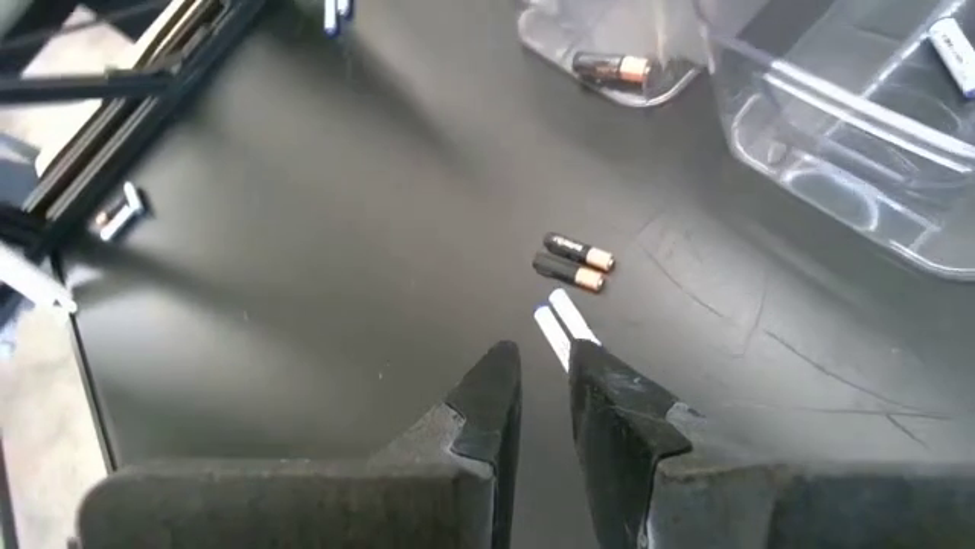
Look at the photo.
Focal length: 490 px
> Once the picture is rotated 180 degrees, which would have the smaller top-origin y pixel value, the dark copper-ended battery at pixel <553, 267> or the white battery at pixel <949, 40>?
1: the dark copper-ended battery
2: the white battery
1
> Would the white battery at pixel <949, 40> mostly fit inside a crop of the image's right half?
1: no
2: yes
2
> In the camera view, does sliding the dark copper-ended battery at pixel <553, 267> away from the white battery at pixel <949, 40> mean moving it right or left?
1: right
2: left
2
